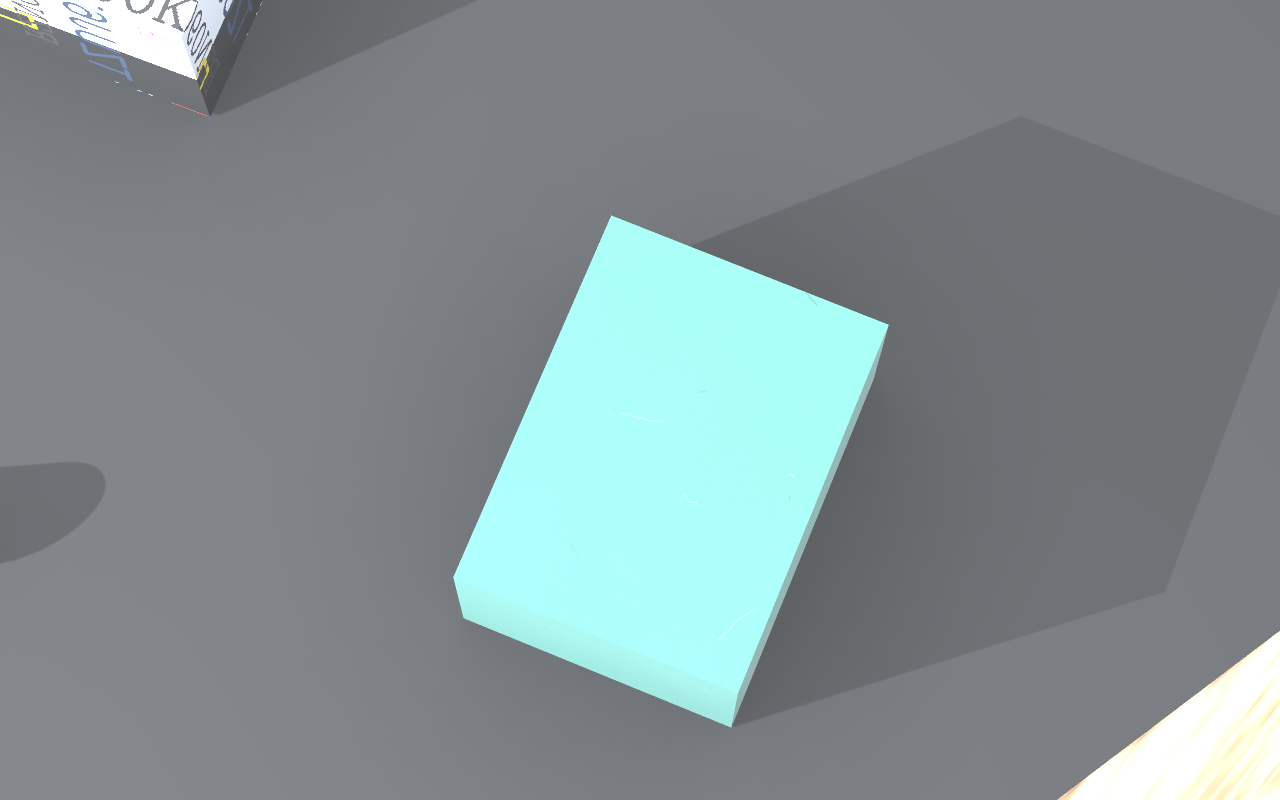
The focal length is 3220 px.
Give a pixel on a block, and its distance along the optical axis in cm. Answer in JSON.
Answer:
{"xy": [669, 470], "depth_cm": 51.1}

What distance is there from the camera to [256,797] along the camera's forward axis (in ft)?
1.742

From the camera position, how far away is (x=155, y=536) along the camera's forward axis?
1.779ft

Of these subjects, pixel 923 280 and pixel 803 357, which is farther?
pixel 923 280

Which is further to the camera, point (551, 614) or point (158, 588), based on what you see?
point (158, 588)

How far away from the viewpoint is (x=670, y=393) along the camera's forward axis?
1.688 feet

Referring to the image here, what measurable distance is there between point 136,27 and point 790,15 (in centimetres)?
11.6

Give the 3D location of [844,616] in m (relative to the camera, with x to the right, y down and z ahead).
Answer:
(0.034, 0.036, 0.539)

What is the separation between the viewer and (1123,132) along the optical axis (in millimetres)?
562

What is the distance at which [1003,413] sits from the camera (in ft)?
1.799

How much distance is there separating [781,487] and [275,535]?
0.090 metres

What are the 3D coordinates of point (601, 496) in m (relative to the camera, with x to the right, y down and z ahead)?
(-0.006, 0.015, 0.510)

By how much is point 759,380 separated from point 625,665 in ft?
0.167

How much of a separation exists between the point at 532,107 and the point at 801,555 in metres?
0.092

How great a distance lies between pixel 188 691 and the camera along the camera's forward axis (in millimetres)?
535

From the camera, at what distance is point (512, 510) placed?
0.510m

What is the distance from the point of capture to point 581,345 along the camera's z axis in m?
0.517
